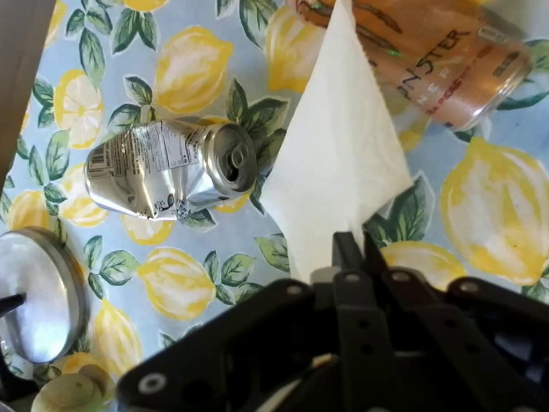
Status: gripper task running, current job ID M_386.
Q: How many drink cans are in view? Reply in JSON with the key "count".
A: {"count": 2}
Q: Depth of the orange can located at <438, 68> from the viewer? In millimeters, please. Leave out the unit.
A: 227
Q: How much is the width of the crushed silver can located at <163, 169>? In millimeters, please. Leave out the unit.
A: 84
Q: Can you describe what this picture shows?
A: A black gripper is holding or touching a white piece of paper or cloth over a patterned tablecloth, with a crushed silver can, an orange can and a round metal object with a dark handle nearby.
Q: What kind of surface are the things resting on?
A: They are on a light blue covering printed with yellow lemons and green leaves.
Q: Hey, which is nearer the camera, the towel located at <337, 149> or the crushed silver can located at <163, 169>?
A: towel
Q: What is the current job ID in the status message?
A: The current job ID is M_386.
